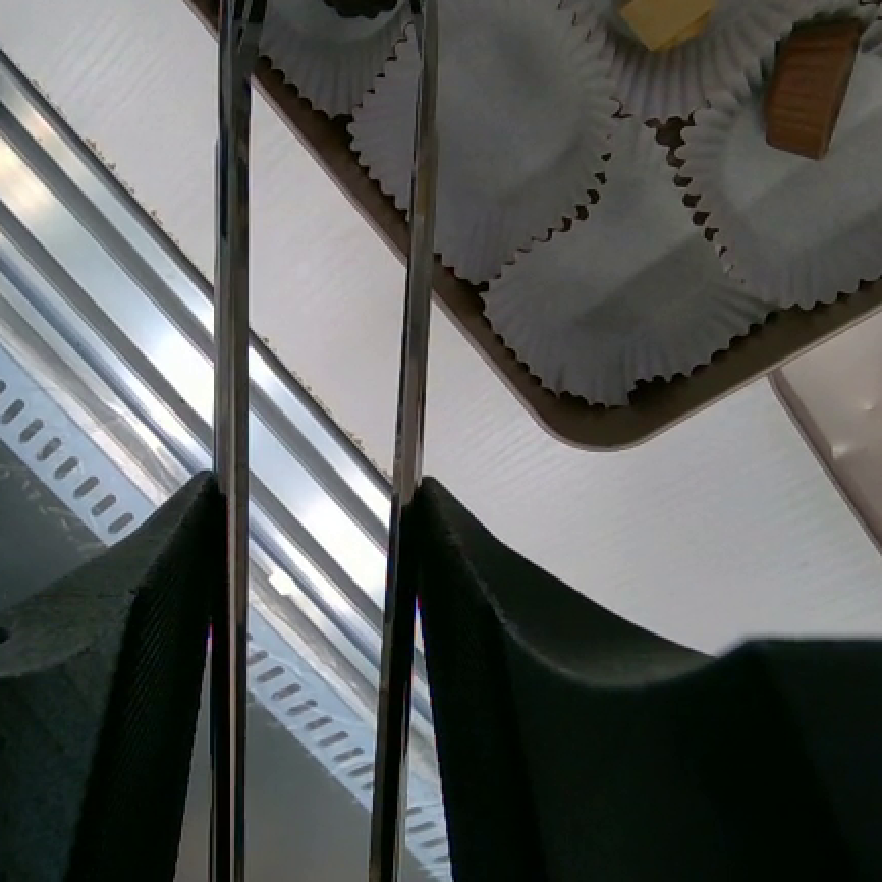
With the camera turning rightward, would whatever is at the centre of the current view leave the shot earlier or later than the tray near (791, 333)?
earlier
Does the part of the tray near (791, 333) lie within pixel columns 0 to width / 2?
no
